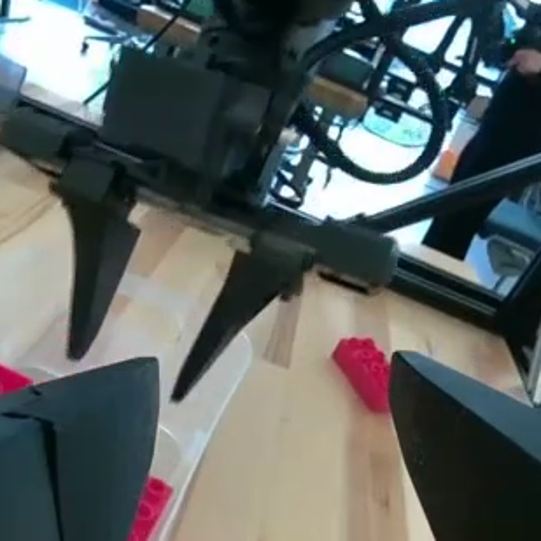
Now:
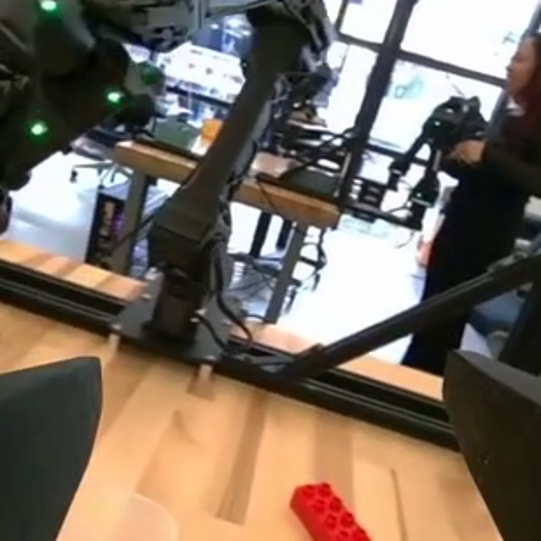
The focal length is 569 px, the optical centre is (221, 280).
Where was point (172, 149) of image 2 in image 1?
[198, 19]
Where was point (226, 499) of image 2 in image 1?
[272, 342]
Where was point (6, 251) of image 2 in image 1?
[38, 94]
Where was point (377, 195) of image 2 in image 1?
[404, 93]
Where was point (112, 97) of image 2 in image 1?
out of view
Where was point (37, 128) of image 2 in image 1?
out of view
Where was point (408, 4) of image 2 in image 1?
out of view
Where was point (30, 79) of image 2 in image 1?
out of view
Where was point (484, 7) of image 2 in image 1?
out of view
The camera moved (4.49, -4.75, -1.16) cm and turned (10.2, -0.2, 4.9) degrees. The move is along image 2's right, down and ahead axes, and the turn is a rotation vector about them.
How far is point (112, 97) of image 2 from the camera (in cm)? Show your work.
Match in image 1: out of view, so can't triangulate
Depth by eye ≈ 40.3 cm
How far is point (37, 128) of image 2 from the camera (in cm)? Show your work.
Match in image 1: out of view, so can't triangulate
Depth by eye ≈ 40.1 cm
